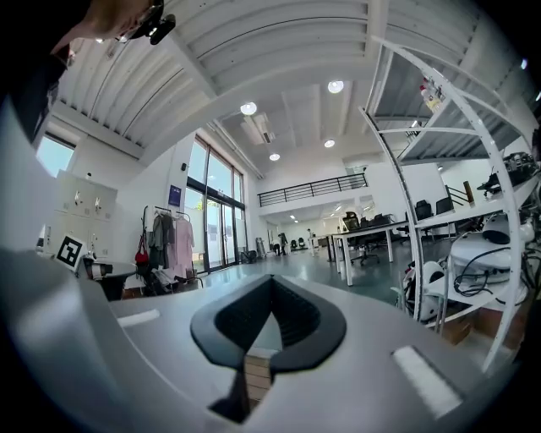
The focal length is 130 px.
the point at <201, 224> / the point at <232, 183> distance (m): 2.83
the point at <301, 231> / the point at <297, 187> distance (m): 2.57
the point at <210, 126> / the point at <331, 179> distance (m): 6.30
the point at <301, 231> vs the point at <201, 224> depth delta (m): 3.84
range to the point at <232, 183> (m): 5.80
